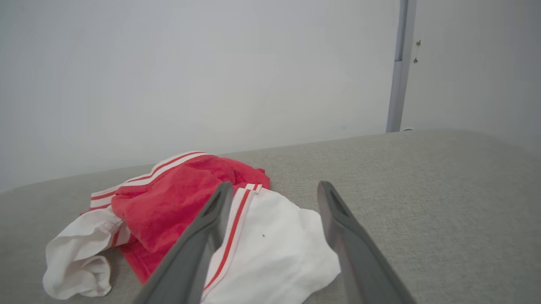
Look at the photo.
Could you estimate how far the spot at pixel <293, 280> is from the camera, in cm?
around 15.0 centimeters
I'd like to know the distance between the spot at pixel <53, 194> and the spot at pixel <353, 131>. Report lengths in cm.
around 65.1 centimeters
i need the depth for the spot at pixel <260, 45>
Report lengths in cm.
around 42.6 centimeters
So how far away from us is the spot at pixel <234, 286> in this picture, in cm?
around 14.3 centimeters
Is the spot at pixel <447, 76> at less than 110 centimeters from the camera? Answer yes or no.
yes
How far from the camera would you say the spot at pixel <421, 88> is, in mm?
around 502 millimeters
